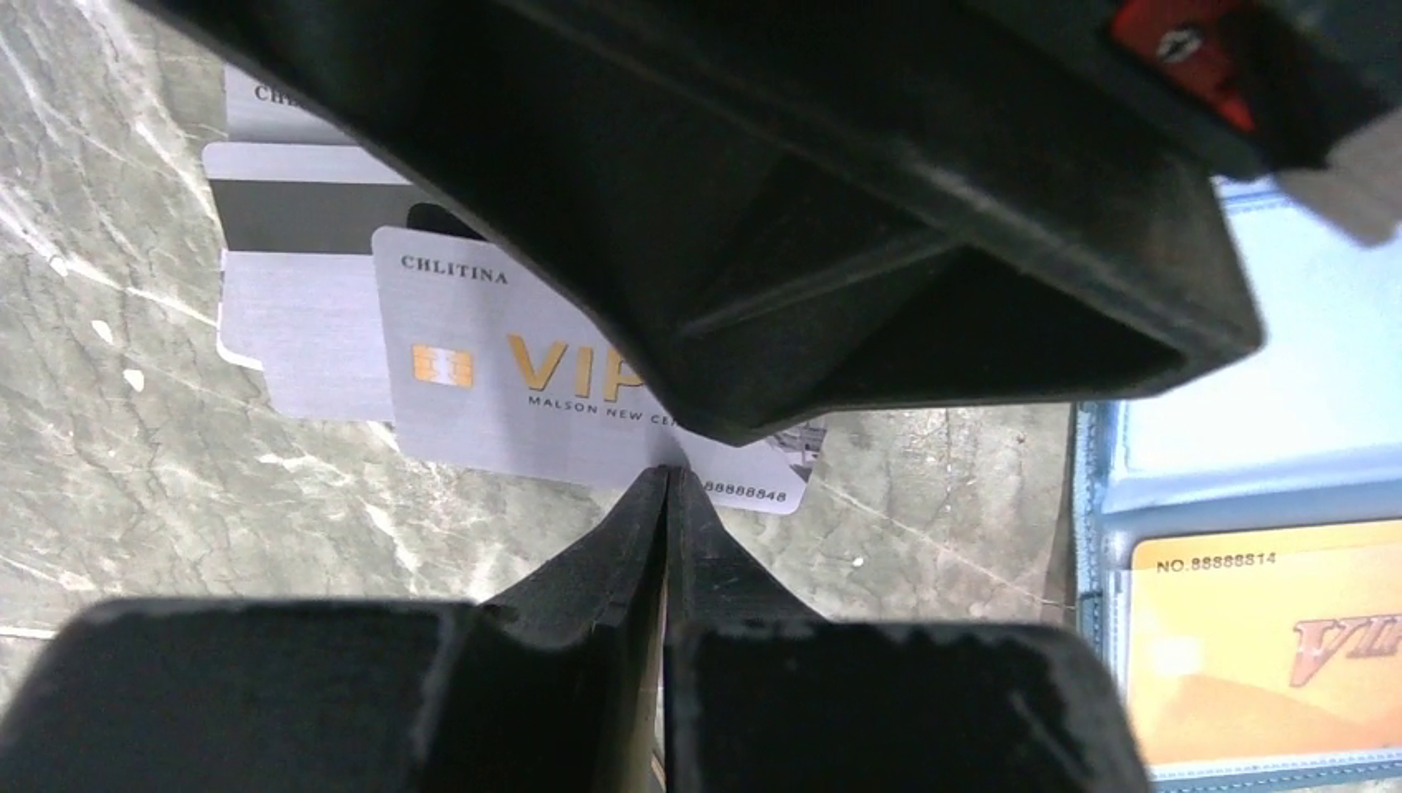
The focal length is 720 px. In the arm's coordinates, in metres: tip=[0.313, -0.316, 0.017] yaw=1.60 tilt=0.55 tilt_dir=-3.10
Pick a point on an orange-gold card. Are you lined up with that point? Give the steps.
Orange-gold card: pixel (1263, 681)
Going straight down, the gripper lands at: (670, 483)
Gap right in the picture ≈ 0.131 m
Gap up in the picture ≈ -0.041 m
Picture right, in the arm's axes = (cos(yaw), sin(yaw)) = (cos(1.60), sin(1.60)) = (-0.029, 1.000)
Picture up, in the arm's axes = (-sin(yaw), cos(yaw)) = (-1.000, -0.029)
Move = gap right × picture right + gap up × picture up = 0.131 × (-0.029, 1.000) + (-0.041) × (-1.000, -0.029) = (0.037, 0.132) m
Goal = tip + move = (0.313, -0.316) + (0.037, 0.132) = (0.350, -0.184) m
Distance to move = √(0.037² + 0.132²) = 0.137 m
Lined up (within 0.02 m)? 0.137 ≥ 0.02, so no
